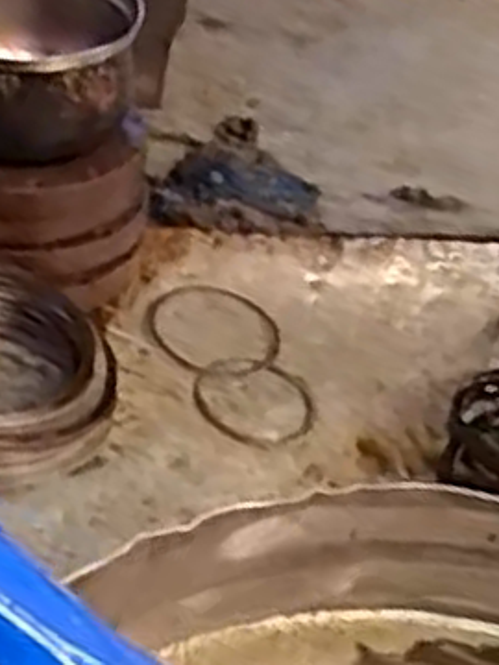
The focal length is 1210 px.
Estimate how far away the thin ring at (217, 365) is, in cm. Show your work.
Opposite edges: (143, 329), (280, 329)
Real span ≈ 12.6 cm
Apparent span = 280 - 143 = 137 px
Depth = focal length × real span / apparent span = 1210 × 12.6 / 137 = 111.3 cm
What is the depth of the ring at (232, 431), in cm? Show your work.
Opposite edges: (194, 403), (314, 403)
Real span ≈ 10.5 cm
Apparent span = 314 - 194 = 120 px
Depth = focal length × real span / apparent span = 1210 × 10.5 / 120 = 105.9 cm
